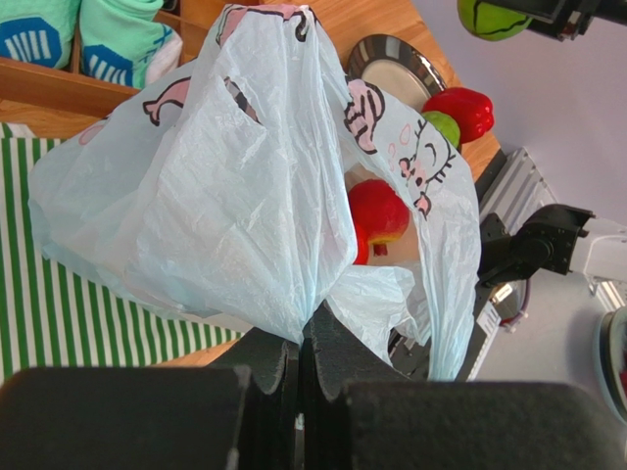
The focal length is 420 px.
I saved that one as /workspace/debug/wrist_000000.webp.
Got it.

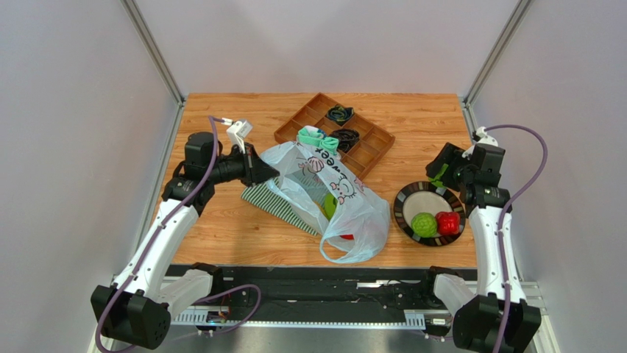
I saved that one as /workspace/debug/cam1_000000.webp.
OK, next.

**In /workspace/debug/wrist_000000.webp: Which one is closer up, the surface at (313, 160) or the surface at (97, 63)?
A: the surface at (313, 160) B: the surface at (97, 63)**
A: the surface at (313, 160)

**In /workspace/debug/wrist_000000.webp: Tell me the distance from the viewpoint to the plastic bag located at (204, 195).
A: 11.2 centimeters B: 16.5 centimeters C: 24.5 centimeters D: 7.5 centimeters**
A: 11.2 centimeters

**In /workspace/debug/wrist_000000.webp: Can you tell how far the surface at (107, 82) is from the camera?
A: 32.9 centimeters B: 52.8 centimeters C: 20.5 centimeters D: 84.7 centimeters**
A: 32.9 centimeters

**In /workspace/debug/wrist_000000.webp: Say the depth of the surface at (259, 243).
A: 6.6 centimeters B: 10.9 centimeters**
B: 10.9 centimeters

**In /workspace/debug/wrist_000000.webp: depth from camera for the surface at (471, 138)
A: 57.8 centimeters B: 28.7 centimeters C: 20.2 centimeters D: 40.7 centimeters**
A: 57.8 centimeters

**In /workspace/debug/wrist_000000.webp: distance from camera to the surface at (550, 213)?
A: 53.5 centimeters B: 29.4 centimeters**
A: 53.5 centimeters

